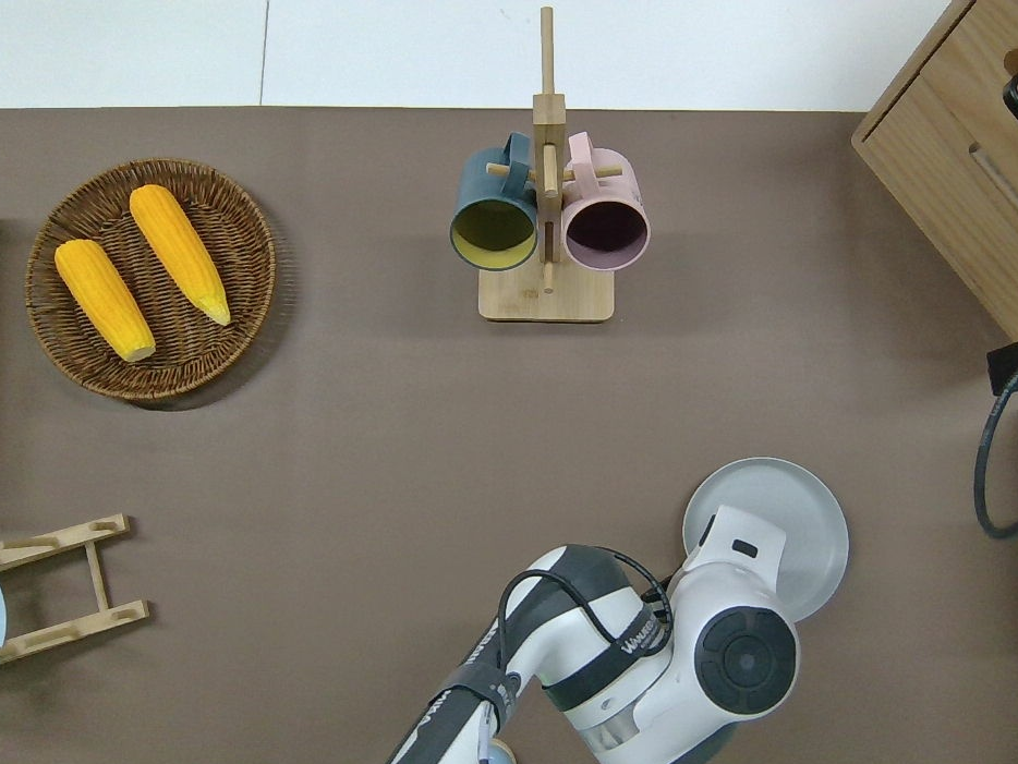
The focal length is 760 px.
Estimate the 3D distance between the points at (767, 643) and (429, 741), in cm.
22.1
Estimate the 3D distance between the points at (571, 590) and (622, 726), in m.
0.098
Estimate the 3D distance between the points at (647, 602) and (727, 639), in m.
0.274
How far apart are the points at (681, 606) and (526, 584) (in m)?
0.114
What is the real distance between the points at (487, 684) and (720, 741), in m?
0.179
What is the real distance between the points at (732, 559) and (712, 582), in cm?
9.0
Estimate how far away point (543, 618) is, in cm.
52.2
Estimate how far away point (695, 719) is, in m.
0.502
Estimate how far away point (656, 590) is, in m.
0.773
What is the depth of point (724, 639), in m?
0.493
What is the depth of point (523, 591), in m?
0.547
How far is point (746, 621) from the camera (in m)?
0.497
